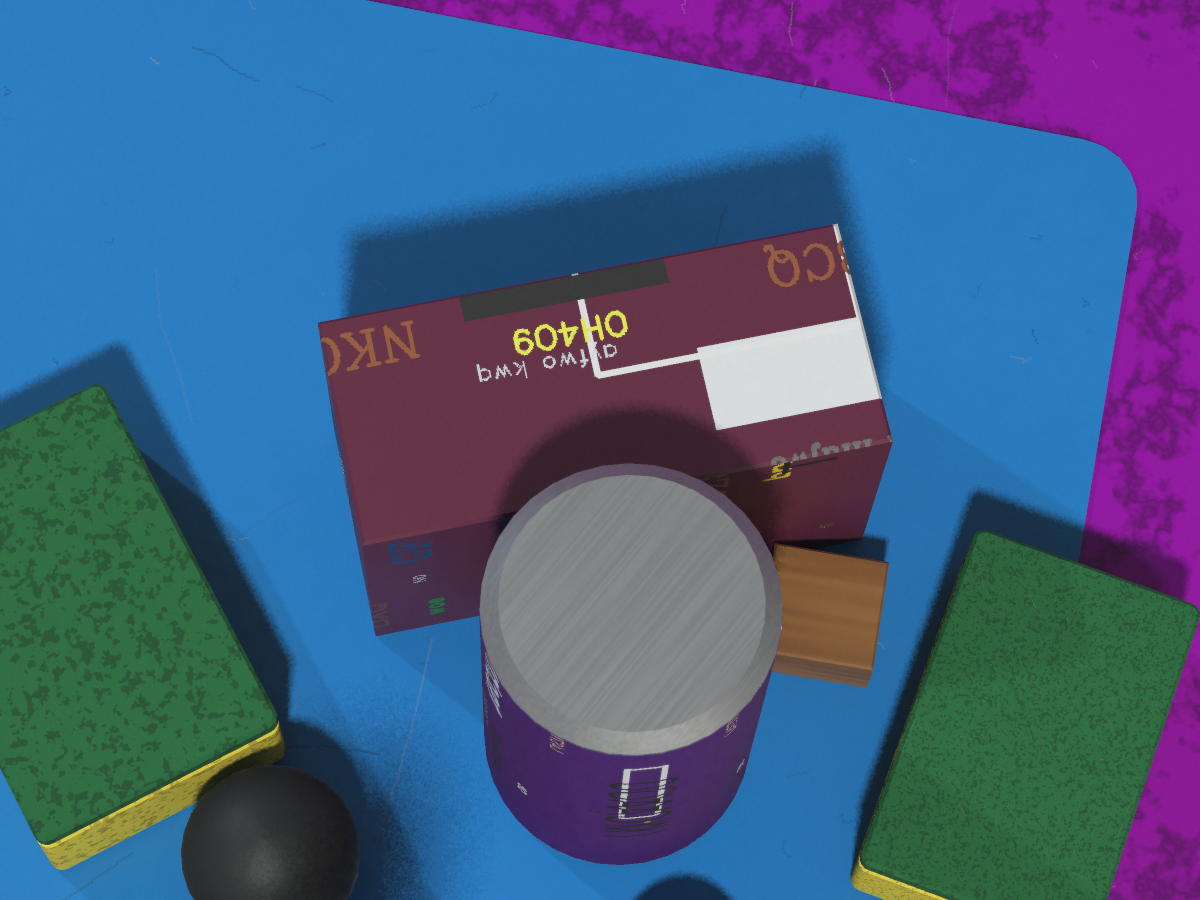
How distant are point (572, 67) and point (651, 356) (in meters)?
0.138

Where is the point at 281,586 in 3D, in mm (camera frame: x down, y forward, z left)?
(35, 870, 81)

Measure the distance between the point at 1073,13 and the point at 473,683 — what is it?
0.247 m

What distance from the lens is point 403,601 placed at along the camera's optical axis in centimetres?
84.2

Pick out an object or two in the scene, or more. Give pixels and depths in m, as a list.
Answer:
- block (829, 614): 0.852 m
- sponge (1027, 732): 0.830 m

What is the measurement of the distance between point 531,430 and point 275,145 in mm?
149

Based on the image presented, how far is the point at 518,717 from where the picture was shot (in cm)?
74.9

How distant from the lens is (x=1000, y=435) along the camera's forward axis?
34.93 inches

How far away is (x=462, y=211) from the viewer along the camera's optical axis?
904 mm

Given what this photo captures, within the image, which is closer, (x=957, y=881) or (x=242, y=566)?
(x=957, y=881)

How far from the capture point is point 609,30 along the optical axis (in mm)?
923

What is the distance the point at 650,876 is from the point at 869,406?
0.133 metres

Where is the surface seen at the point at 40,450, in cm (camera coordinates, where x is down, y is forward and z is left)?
(0.0, 84.3, 13.7)

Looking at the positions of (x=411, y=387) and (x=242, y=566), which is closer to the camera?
(x=411, y=387)

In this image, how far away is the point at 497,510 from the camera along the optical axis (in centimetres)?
79.5

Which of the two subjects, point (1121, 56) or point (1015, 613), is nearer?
point (1015, 613)

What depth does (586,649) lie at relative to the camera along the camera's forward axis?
29.13 inches

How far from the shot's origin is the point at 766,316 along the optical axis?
0.812 meters
